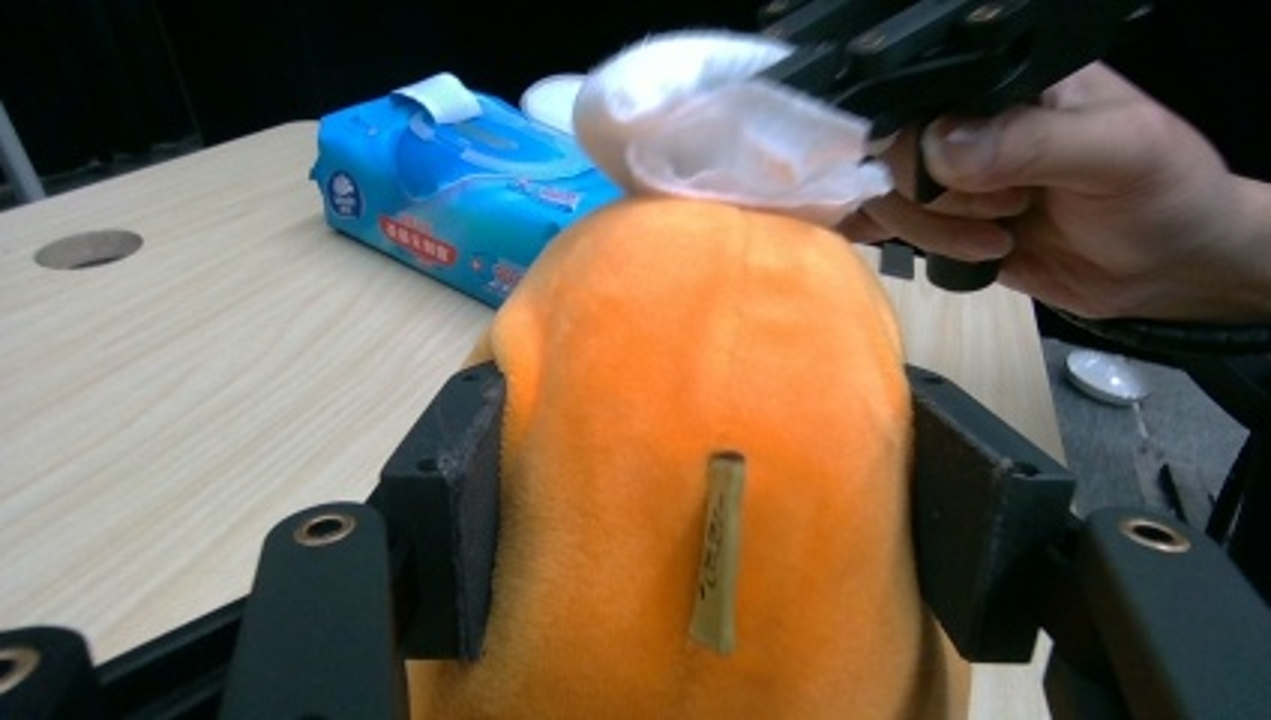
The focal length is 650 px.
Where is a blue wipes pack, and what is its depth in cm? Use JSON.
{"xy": [457, 181], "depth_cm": 32.8}
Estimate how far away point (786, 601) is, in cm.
8.1
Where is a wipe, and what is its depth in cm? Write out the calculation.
Location: (693, 130)
Edge pixels: (579, 93), (863, 142)
Apparent size = sqrt((863 - 579)^2 + (142 - 93)^2) = 288 px
Real size: about 5.6 cm
Distance = focal length * real size / apparent size = 650 * 5.6 / 288 = 12.6 cm
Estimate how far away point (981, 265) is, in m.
0.220
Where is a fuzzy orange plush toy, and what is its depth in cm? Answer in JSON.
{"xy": [708, 583], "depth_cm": 8.0}
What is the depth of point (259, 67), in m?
1.236
